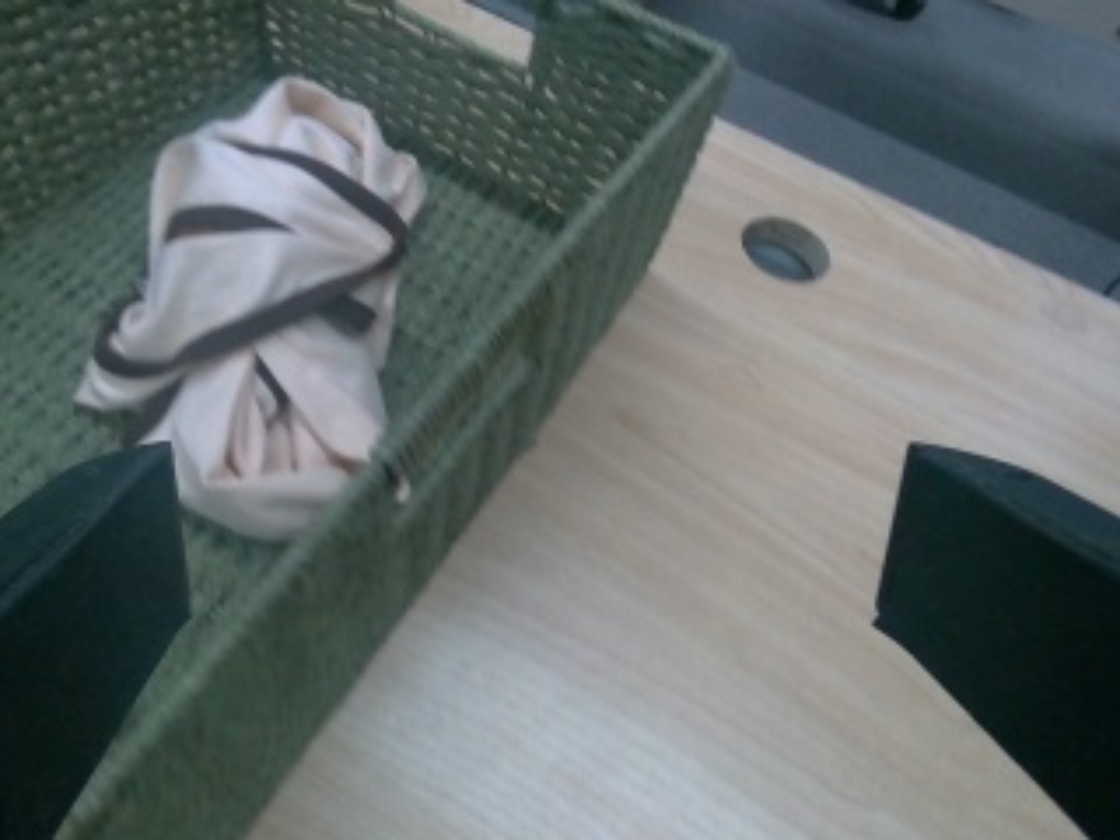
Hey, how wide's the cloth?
Roughly 3.8 inches.
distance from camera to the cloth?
That's 11.0 inches.
